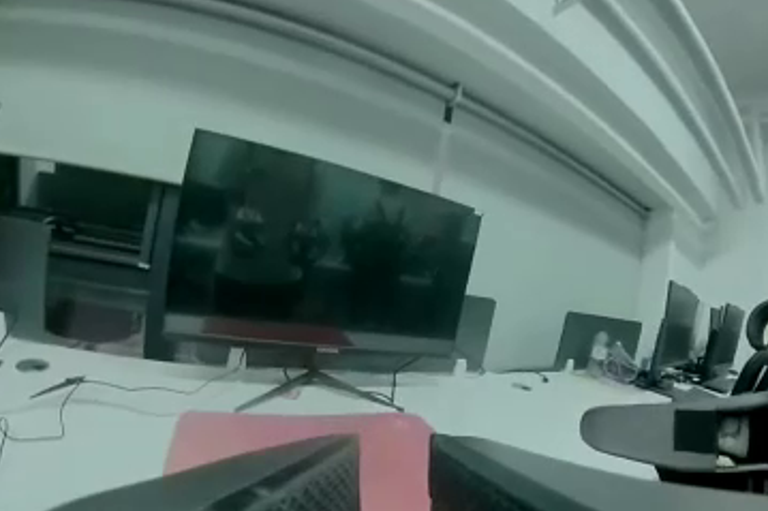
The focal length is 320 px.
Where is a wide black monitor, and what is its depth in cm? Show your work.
Location: (289, 249)
Endpoints: (301, 345), (339, 165)
Apparent size = √((339 - 301)² + (345 - 165)²) = 184 px
True size ≈ 35.8 cm
Depth = focal length × true size / apparent size = 320 × 35.8 / 184 = 62.3 cm
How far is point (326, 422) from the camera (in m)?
0.551
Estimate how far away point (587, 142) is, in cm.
140.5
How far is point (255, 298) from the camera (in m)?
0.564
